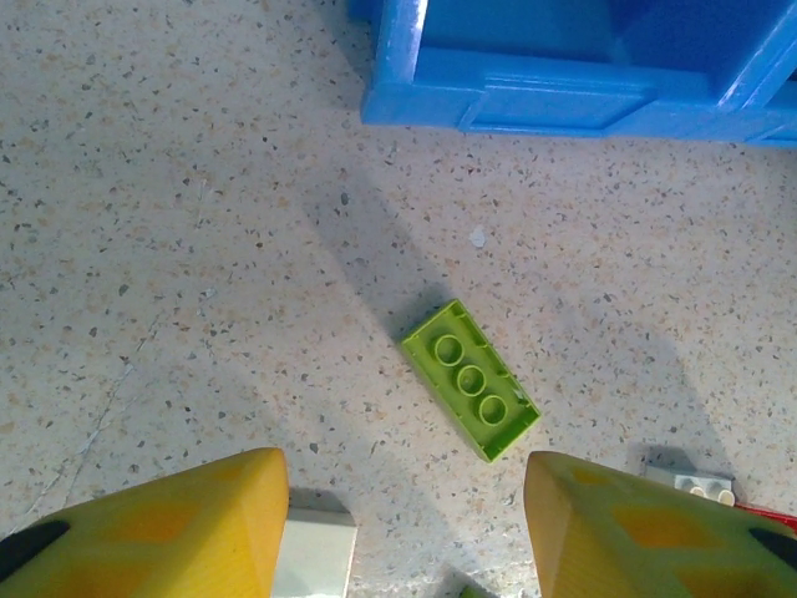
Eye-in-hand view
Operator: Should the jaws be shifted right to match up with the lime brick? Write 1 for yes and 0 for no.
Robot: 1
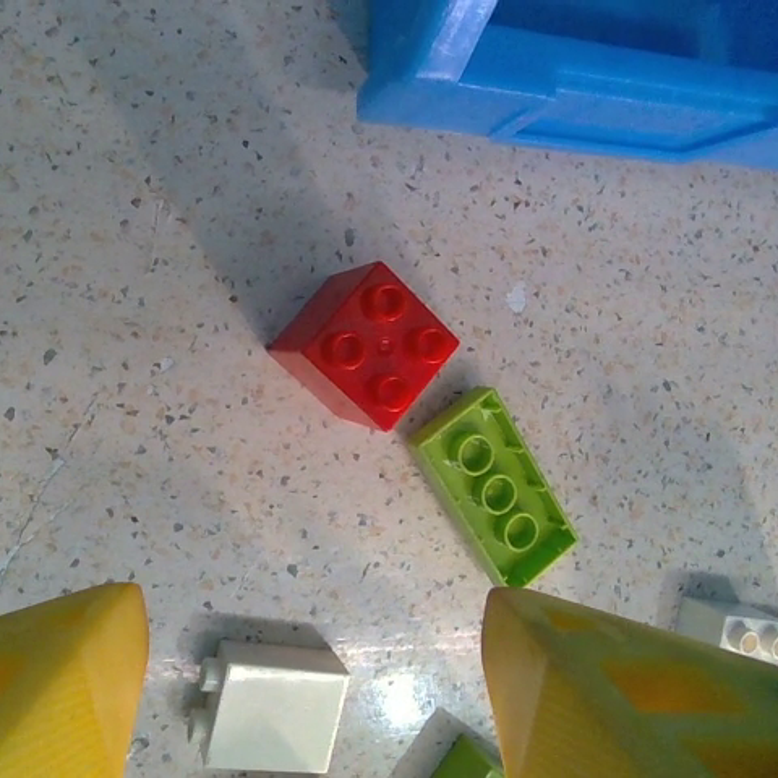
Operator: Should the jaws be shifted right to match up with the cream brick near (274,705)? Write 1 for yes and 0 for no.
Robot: 0
